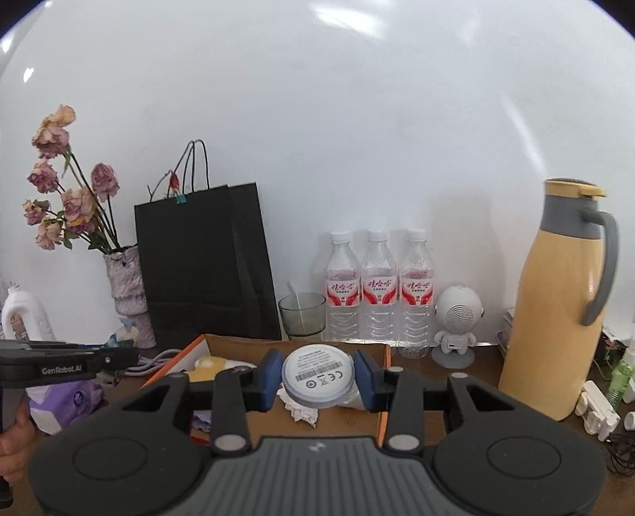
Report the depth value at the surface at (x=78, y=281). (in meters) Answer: 0.757 meters
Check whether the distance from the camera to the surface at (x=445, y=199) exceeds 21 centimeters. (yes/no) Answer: yes
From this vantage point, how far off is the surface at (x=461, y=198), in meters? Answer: 0.438 meters
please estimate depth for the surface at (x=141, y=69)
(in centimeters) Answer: 47.6 centimeters
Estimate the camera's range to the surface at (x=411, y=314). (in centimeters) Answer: 47.0 centimeters
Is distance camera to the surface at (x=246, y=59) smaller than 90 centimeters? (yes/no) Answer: yes
